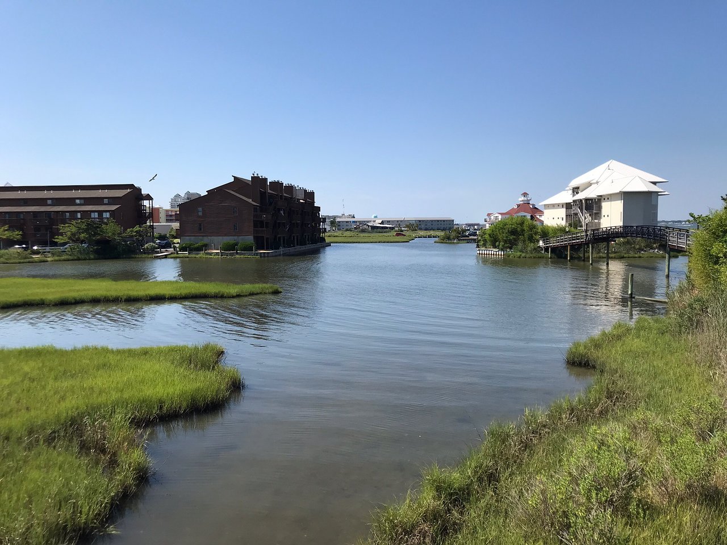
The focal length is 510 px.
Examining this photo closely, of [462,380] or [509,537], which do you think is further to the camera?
[462,380]

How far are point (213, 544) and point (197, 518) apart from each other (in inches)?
27.9

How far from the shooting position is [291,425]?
1018 cm

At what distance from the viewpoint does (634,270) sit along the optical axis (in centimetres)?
4528

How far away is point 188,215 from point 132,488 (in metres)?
65.3

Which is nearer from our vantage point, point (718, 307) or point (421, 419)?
point (421, 419)

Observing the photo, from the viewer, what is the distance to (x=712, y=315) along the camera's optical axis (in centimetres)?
1354

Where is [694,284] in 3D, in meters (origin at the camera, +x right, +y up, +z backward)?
(14.19, -0.52, -21.72)

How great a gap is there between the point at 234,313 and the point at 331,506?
58.1 feet

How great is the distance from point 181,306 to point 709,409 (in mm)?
23454

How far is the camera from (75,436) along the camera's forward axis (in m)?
8.31

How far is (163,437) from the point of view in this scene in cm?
955

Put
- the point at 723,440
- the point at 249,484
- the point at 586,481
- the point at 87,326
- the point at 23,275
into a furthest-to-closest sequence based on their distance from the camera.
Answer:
1. the point at 23,275
2. the point at 87,326
3. the point at 249,484
4. the point at 723,440
5. the point at 586,481

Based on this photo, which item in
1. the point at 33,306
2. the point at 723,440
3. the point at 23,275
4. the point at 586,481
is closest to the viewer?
the point at 586,481

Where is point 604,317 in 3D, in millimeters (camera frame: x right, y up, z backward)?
(10896, -2045, -22984)

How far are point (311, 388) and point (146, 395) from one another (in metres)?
3.84

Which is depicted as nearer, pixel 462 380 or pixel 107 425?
pixel 107 425

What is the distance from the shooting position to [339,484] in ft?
25.7

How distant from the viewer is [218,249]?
67500 millimetres

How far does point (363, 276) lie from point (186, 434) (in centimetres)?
3402

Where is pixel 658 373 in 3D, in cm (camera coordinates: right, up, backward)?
(663, -227, -1141)

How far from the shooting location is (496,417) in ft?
34.6

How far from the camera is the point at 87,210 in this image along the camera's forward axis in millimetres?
71500
